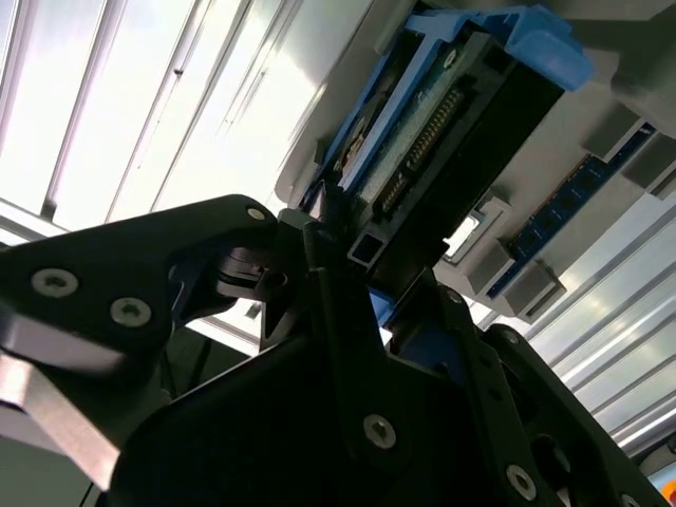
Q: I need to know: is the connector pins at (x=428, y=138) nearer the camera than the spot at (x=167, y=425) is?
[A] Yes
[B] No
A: B
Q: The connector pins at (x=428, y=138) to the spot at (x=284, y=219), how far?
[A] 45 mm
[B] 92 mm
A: A
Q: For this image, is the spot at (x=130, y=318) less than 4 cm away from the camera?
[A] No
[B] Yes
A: A
